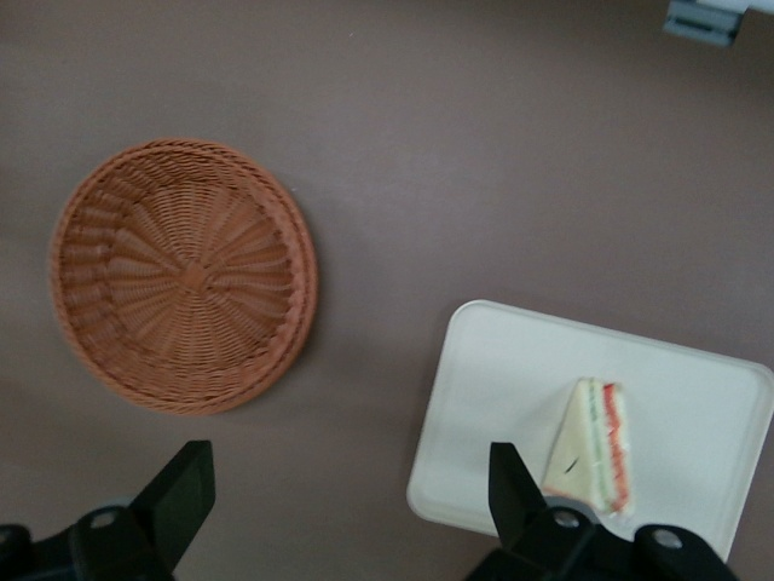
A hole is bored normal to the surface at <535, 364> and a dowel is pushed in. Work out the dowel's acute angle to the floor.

approximately 90°

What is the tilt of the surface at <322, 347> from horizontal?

approximately 0°

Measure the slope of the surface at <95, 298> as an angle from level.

approximately 54°

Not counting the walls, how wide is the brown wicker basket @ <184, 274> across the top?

approximately 10.7 inches

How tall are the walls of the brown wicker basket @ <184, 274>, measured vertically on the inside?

approximately 1.8 inches

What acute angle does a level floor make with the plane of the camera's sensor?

approximately 5°

